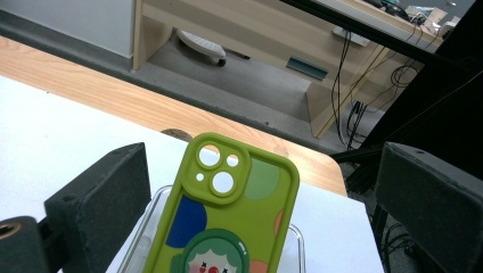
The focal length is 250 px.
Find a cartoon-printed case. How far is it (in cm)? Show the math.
Pixel: (228, 217)
Opposite edges: (168, 199), (284, 237)
Apparent size = sqrt((284 - 168)^2 + (237 - 199)^2) = 122 px
Physical size ≈ 7.5 cm
Depth = focal length * physical size / apparent size = 250 * 7.5 / 122 = 15.4 cm
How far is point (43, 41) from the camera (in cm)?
132.7
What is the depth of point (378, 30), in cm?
83.3
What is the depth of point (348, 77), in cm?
128.1
